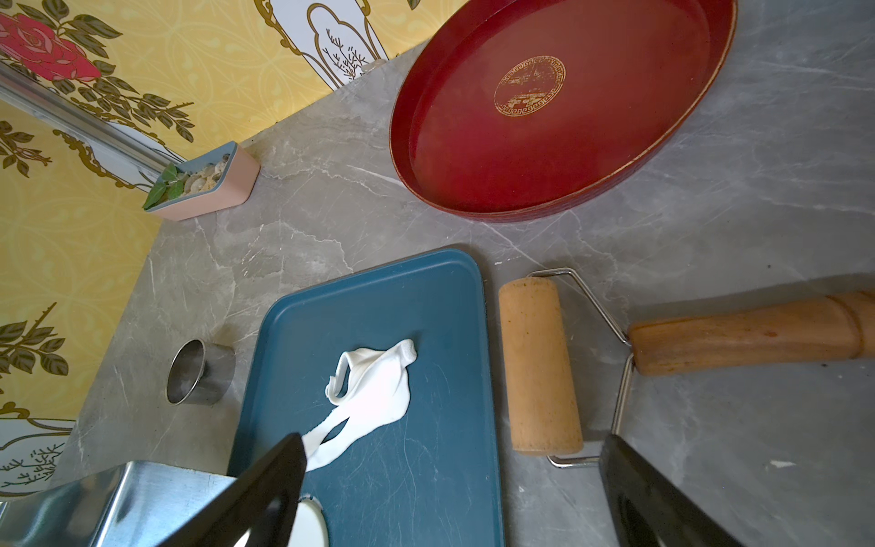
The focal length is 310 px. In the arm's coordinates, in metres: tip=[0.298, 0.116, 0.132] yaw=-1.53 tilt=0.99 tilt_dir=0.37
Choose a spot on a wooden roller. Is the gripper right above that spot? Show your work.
Wooden roller: pixel (715, 335)
Where the gripper would land: (522, 444)
Gap right in the picture ≈ 0.100 m
Gap up in the picture ≈ 0.047 m
Picture right, in the arm's axes = (cos(yaw), sin(yaw)) = (cos(-1.53), sin(-1.53)) = (0.041, -0.999)
Picture up, in the arm's axes = (-sin(yaw), cos(yaw)) = (0.999, 0.041)
Move = gap right × picture right + gap up × picture up = 0.100 × (0.041, -0.999) + 0.047 × (0.999, 0.041) = (0.051, -0.098) m
Target = tip + move = (0.298, 0.116) + (0.051, -0.098) = (0.349, 0.018) m
Distance to move = √(0.051² + (-0.098)²) = 0.110 m
Lined up (within 0.02 m)? 0.110 ≥ 0.02, so no
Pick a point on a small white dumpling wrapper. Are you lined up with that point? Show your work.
Small white dumpling wrapper: pixel (375, 401)
Where the gripper would land: (522, 444)
Gap right in the picture ≈ -0.123 m
Gap up in the picture ≈ 0.026 m
Picture right, in the arm's axes = (cos(yaw), sin(yaw)) = (cos(-1.53), sin(-1.53)) = (0.041, -0.999)
Picture up, in the arm's axes = (-sin(yaw), cos(yaw)) = (0.999, 0.041)
Move = gap right × picture right + gap up × picture up = -0.123 × (0.041, -0.999) + 0.026 × (0.999, 0.041) = (0.021, 0.124) m
Target = tip + move = (0.298, 0.116) + (0.021, 0.124) = (0.319, 0.240) m
Distance to move = √(0.021² + 0.124²) = 0.126 m
Lined up (within 0.02 m)? 0.126 ≥ 0.02, so no
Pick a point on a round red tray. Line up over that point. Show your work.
Round red tray: pixel (545, 94)
Where the gripper would land: (522, 444)
Gap right in the picture ≈ 0.042 m
Gap up in the picture ≈ 0.277 m
Picture right, in the arm's axes = (cos(yaw), sin(yaw)) = (cos(-1.53), sin(-1.53)) = (0.041, -0.999)
Picture up, in the arm's axes = (-sin(yaw), cos(yaw)) = (0.999, 0.041)
Move = gap right × picture right + gap up × picture up = 0.042 × (0.041, -0.999) + 0.277 × (0.999, 0.041) = (0.278, -0.031) m
Target = tip + move = (0.298, 0.116) + (0.278, -0.031) = (0.576, 0.085) m
Distance to move = √(0.278² + (-0.031)²) = 0.280 m
Lined up before the move (within 0.02 m)? 0.280 ≥ 0.02, so no
